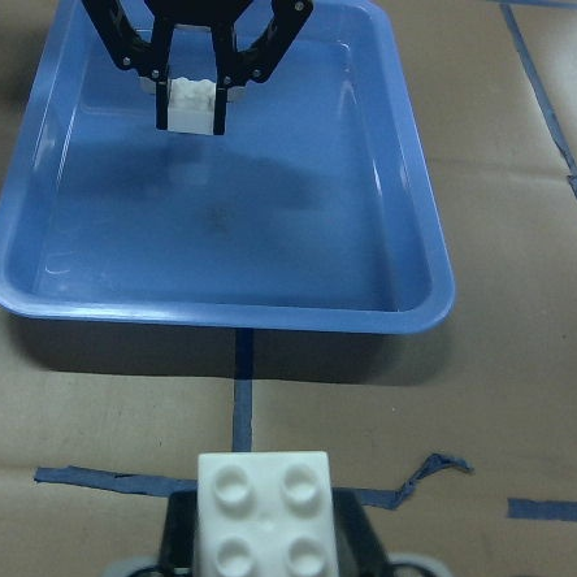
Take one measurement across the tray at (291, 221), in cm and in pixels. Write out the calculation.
True size ≈ 26.5 cm
Edges: (11, 166), (425, 166)
Size in pixels = 425 − 11 = 414 px
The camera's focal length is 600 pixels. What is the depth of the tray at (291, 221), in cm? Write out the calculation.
Depth = focal length × true size / size in pixels = 600 × 26.5 / 414 = 38.4 cm
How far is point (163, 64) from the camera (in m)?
0.365
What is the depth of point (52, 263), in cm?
37.0
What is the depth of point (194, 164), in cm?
42.6
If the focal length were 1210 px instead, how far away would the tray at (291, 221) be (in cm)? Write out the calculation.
Depth = focal length × true size / size in pixels = 1210 × 26.5 / 414 = 77.5 cm
